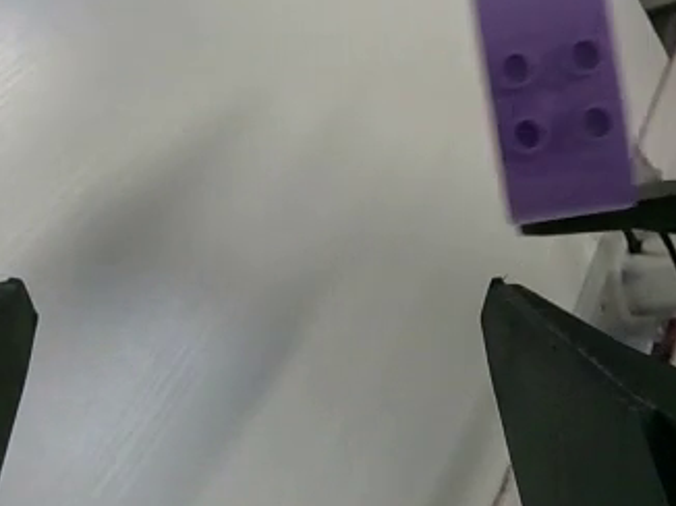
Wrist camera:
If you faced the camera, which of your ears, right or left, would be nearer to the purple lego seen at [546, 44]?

Left.

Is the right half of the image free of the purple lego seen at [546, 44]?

No.

